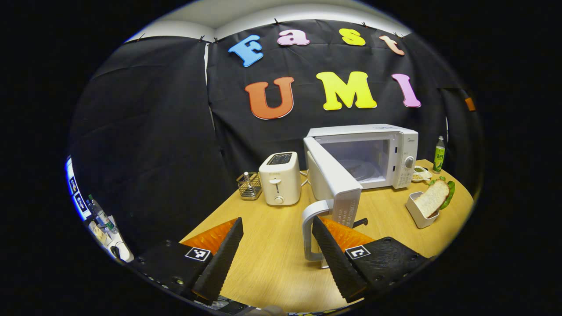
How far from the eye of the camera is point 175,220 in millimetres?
578

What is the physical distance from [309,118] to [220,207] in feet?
2.200

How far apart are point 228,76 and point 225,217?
90.6 centimetres

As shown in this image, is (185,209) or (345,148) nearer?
(345,148)

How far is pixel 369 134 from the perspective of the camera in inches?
14.09

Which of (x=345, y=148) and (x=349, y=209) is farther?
(x=345, y=148)

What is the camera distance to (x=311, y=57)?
62.7 centimetres

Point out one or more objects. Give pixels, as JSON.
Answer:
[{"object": "lit screen", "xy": [72, 188]}]

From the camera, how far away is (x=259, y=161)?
840 mm

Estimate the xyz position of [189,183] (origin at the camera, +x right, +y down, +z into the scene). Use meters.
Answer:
(-0.511, 0.148, 0.665)

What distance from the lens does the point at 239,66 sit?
0.695 m

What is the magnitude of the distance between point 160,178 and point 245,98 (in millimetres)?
707

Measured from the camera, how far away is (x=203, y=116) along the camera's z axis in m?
0.708

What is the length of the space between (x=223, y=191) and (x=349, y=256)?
34.82 inches

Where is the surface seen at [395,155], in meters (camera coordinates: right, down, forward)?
(0.392, -0.019, 0.359)

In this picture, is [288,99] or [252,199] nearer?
[252,199]

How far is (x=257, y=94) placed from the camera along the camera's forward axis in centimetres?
73.9

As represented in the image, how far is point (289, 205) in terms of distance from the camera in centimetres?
45.3
